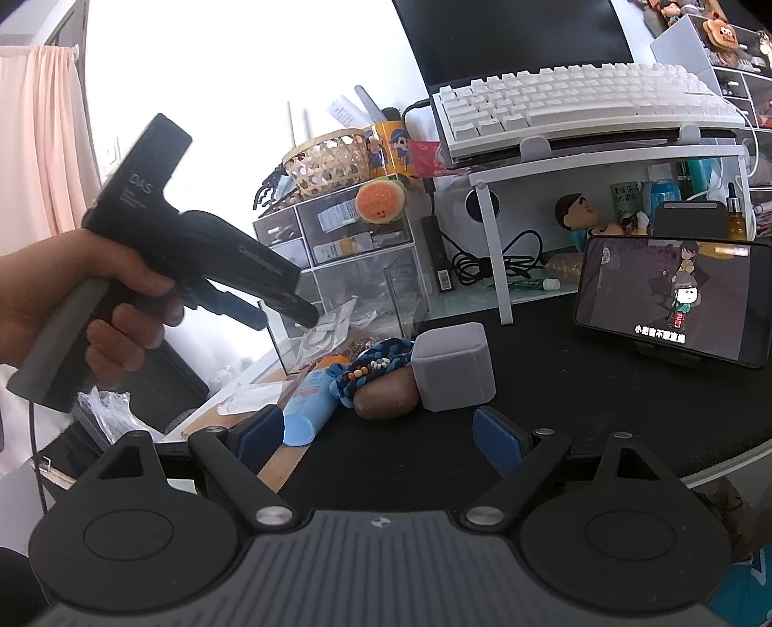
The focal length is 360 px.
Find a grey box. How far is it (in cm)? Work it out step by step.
Location: (451, 358)
Endpoints: (414, 374), (490, 360)
Size in the image = sqrt((490 - 414)**2 + (374 - 360)**2) = 77 px
Physical size ~ 4.8 cm
Depth = focal length * physical size / size in the image = 360 * 4.8 / 77 = 22.4 cm
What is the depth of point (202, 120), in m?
0.59
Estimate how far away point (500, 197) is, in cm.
53.0
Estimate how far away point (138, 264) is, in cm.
16.6
